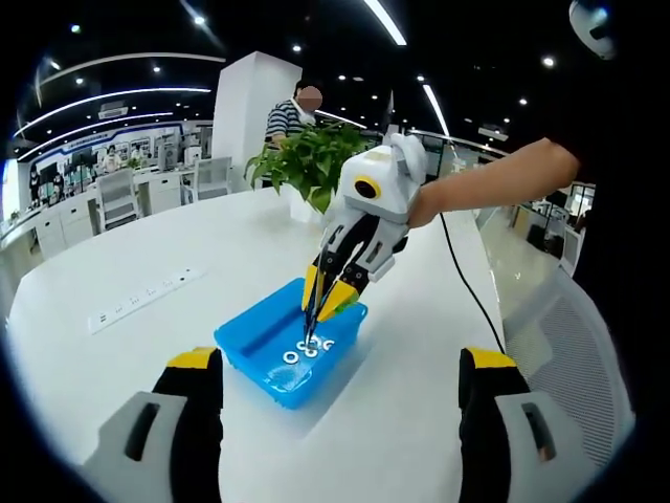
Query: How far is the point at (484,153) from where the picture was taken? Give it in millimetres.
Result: 4765mm.
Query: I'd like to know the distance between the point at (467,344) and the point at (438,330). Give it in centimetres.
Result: 6cm.
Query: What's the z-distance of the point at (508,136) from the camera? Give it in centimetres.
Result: 389cm.
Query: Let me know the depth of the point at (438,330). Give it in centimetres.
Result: 33cm.
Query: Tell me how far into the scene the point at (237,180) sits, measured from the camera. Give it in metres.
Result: 2.70m.
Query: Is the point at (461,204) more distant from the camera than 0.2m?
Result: Yep.
